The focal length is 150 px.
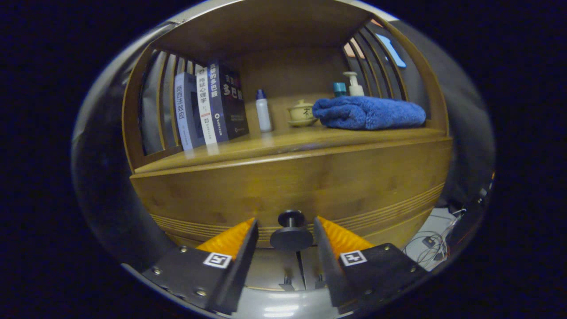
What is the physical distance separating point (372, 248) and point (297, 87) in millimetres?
516

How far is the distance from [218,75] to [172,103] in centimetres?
14.5

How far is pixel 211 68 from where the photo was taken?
258 mm

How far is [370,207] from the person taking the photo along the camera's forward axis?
14.3 centimetres

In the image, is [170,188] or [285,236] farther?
[170,188]

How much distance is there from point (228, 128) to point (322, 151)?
0.282m

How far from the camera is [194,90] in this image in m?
0.285

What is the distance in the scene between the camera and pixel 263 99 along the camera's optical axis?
0.368 m

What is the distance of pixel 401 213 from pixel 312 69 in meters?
0.536

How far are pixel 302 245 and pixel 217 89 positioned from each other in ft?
1.281

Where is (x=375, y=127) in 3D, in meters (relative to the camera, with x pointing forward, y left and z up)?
(0.163, -0.121, 0.059)

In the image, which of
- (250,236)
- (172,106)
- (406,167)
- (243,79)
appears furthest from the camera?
(243,79)

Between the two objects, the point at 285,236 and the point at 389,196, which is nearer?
the point at 285,236

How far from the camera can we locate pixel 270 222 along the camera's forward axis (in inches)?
5.72

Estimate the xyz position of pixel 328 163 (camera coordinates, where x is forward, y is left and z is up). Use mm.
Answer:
(128, -39, 2)

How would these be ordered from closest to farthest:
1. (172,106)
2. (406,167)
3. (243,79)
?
1. (406,167)
2. (172,106)
3. (243,79)

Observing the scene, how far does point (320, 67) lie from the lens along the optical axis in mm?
395

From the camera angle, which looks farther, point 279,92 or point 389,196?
point 279,92

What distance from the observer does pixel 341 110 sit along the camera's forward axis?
0.188 meters

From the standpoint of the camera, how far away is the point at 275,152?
0.130 meters

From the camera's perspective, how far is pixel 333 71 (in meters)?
0.399

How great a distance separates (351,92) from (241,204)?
44.1 cm

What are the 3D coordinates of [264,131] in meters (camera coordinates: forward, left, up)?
(0.388, 0.061, 0.108)
